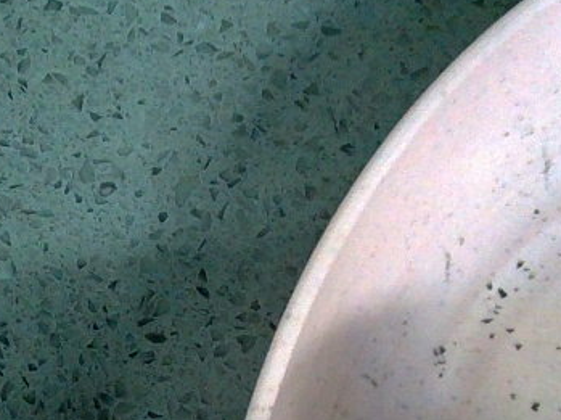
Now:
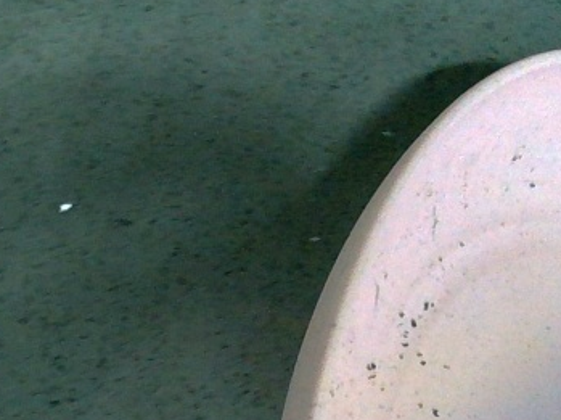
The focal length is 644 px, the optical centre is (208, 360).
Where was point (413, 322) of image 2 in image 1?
moved
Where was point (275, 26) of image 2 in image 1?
out of view
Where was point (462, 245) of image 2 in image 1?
moved
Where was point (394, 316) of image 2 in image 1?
moved
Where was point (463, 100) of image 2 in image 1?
moved
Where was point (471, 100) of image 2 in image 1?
moved
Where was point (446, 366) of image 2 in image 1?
moved
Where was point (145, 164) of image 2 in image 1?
out of view
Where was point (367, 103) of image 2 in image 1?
out of view
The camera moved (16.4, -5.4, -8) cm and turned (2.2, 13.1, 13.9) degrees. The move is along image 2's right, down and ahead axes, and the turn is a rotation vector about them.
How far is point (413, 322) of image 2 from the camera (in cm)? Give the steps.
Match in image 1: it moved, so can't triangulate
Depth: about 13.3 cm
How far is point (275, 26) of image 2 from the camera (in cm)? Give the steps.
Match in image 1: out of view, so can't triangulate
Depth: about 28.2 cm
